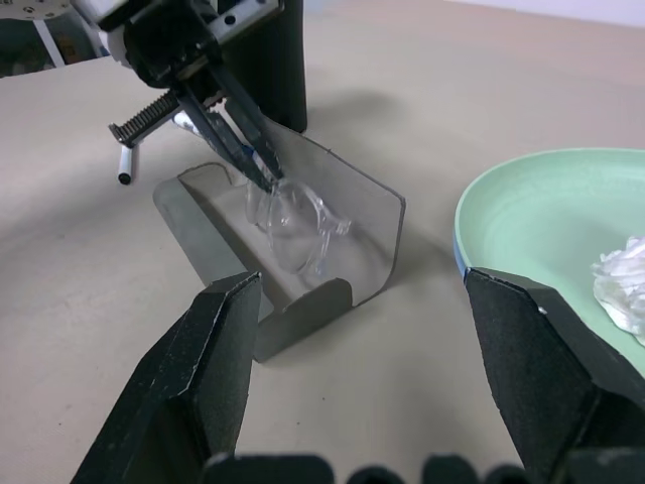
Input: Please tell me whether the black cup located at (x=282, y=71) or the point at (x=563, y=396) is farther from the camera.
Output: the black cup located at (x=282, y=71)
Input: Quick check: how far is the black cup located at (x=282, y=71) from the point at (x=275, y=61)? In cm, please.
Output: ~1.0 centimeters
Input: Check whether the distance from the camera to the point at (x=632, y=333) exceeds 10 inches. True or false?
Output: false
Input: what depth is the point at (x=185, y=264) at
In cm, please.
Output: ~24.8 centimeters
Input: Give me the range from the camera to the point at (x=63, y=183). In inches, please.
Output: ~13.4 inches
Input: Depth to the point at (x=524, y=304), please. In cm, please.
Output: ~7.5 centimeters
